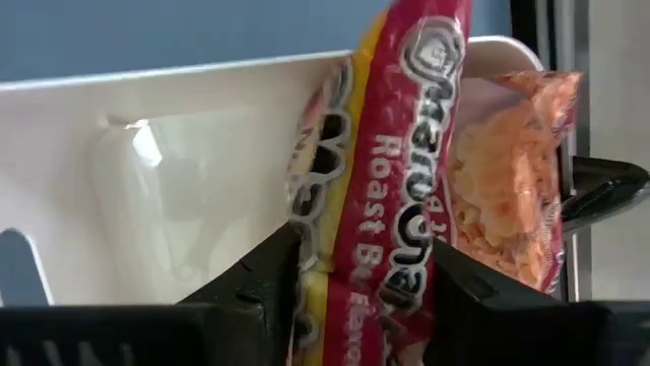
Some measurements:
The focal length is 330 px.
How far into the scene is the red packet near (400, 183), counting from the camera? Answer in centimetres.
7 centimetres
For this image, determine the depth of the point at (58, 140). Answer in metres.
0.15 metres
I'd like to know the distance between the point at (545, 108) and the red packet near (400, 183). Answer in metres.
0.07 metres
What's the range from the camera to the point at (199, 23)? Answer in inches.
7 inches
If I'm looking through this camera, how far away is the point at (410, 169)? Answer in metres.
0.07 metres
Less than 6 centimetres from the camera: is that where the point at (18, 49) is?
No
